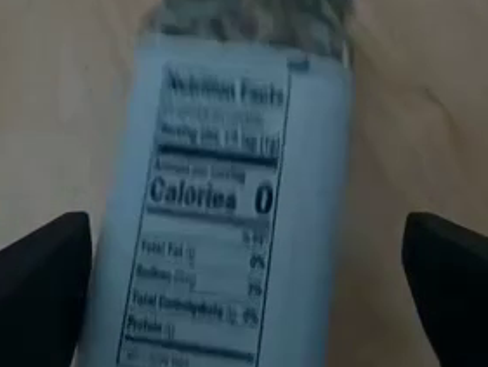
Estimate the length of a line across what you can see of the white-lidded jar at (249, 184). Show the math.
Actual size: about 3.9 cm
Edge pixels: (117, 171), (339, 194)
Size in the image = sqrt((339 - 117)^2 + (194 - 171)^2) = 223 px
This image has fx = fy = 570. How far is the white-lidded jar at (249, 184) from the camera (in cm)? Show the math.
Distance = focal length * actual size / size in the image = 570 * 3.9 / 223 = 10.0 cm
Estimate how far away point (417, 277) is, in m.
0.099
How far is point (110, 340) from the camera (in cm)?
9.2
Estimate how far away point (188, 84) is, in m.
0.101
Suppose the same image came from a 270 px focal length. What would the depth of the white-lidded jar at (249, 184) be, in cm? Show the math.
Distance = focal length * actual size / size in the image = 270 * 3.9 / 223 = 4.7 cm
